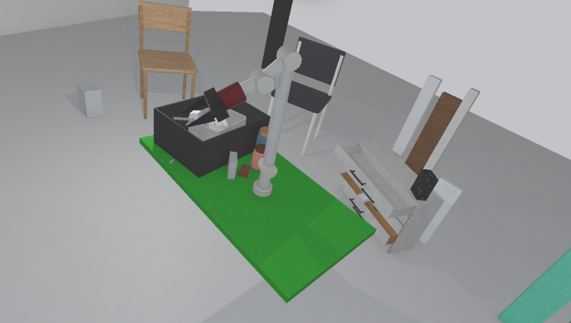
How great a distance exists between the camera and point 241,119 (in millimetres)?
1517

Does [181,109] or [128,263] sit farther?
[128,263]

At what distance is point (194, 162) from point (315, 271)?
0.619 metres

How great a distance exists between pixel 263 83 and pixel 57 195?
65.54 inches

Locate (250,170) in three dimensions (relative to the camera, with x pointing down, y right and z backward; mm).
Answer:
(36, -150, -1425)

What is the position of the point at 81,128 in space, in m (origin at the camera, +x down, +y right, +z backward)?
(-0.251, -1.562, -2.547)

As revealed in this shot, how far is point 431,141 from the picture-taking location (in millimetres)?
2442

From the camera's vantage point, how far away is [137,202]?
208.0cm

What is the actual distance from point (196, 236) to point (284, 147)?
1.273 m

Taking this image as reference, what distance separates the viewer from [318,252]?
1.172 m

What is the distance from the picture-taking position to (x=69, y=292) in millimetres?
1544

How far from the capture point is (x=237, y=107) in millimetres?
1636

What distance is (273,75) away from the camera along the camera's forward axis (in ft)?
3.399

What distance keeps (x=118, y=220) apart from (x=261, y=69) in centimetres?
140.7

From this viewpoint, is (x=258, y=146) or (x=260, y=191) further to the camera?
(x=258, y=146)

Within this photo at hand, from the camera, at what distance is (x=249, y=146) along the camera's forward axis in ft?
5.007

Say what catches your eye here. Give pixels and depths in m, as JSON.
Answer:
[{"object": "block", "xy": [245, 170], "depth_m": 1.398}]

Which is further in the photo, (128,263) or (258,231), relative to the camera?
(128,263)
